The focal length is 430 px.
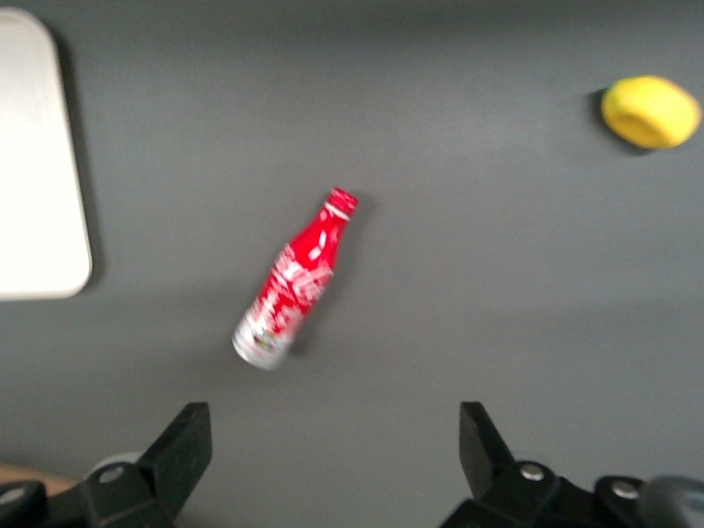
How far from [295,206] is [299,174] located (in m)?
0.03

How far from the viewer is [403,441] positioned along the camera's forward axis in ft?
1.57

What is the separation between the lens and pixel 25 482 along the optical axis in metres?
0.10

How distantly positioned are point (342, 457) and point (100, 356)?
28.7cm

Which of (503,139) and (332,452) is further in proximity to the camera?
(332,452)

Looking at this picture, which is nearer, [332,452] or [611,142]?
[611,142]

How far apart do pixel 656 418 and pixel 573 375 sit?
11.3 centimetres

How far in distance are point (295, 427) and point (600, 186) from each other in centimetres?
41.0

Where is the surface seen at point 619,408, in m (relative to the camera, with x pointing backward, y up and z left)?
(-0.471, -0.162, -0.295)

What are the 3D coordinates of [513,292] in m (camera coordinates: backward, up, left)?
(-0.440, -0.029, -0.162)

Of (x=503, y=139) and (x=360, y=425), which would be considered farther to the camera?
(x=360, y=425)

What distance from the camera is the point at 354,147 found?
413 mm

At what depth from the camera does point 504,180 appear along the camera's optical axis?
418mm

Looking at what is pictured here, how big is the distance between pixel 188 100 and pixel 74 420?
0.37 metres

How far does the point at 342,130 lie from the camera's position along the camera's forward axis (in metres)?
0.41

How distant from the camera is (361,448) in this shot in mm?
479

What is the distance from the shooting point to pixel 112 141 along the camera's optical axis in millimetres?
410

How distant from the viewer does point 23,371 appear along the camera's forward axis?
0.45 meters

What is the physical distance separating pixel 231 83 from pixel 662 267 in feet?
1.56

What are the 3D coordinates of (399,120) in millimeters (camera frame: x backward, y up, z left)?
(-408, 139, -41)

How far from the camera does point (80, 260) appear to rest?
431 millimetres
